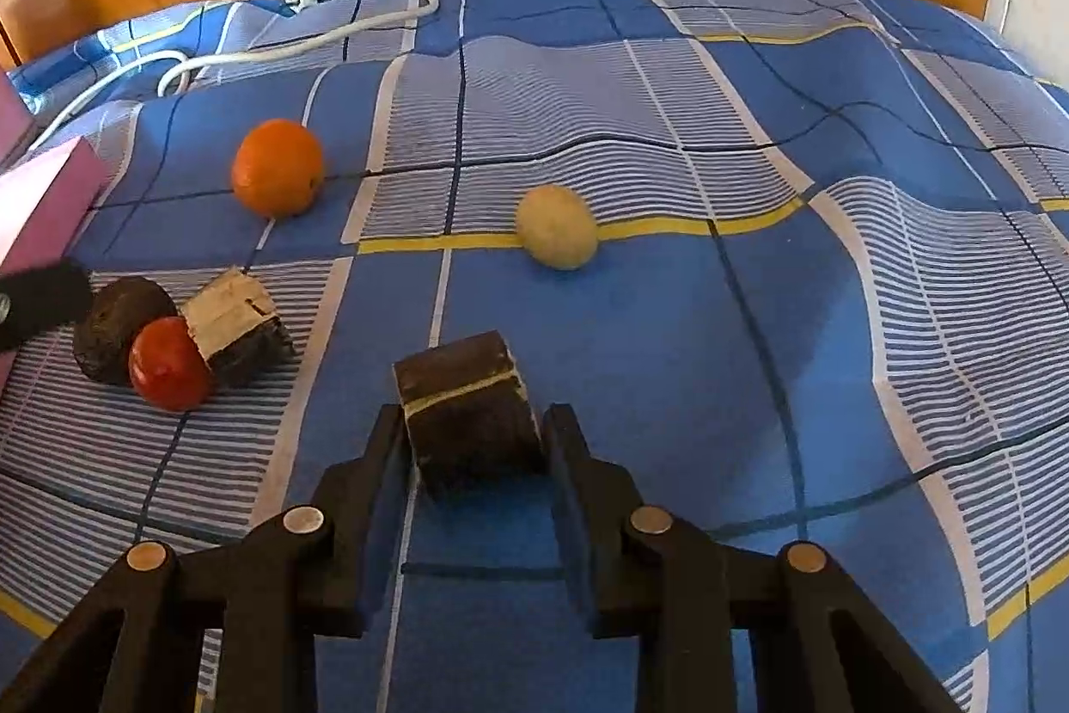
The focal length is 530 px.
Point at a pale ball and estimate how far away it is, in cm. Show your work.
Pixel: (555, 226)
Edges: (536, 188), (576, 268)
Apparent size = sqrt((576 - 536)^2 + (268 - 188)^2) = 89 px
Physical size ≈ 2.8 cm
Distance from the camera = focal length * physical size / apparent size = 530 * 2.8 / 89 = 16.7 cm
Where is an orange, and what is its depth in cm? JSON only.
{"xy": [278, 164], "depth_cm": 18.7}
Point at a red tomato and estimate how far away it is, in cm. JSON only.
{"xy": [168, 370], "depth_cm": 13.3}
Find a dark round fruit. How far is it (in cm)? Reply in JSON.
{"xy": [125, 304], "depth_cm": 15.2}
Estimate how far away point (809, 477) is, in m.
0.097
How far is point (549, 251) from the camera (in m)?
0.157
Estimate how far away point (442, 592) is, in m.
0.101
